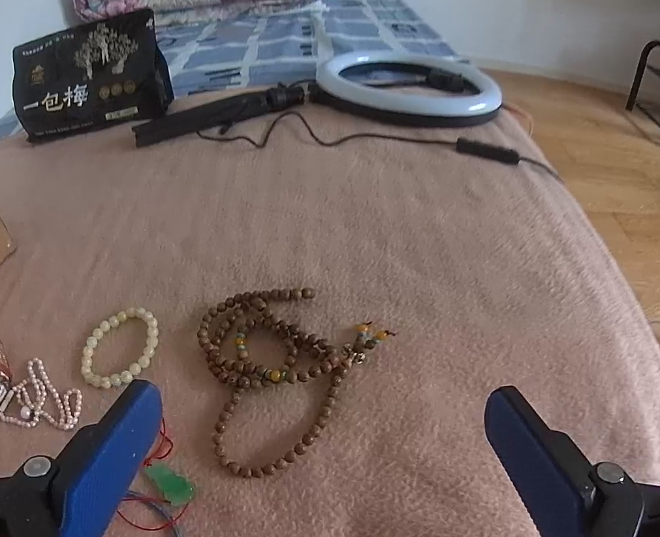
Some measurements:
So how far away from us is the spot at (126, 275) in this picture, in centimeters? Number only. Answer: 28.5
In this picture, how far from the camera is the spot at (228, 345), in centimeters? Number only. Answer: 24.3
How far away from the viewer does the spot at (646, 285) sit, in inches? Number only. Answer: 26.7
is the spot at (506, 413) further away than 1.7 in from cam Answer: yes
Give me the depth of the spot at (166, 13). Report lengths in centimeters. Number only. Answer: 88.3
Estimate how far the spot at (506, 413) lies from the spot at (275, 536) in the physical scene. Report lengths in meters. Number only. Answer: 0.141
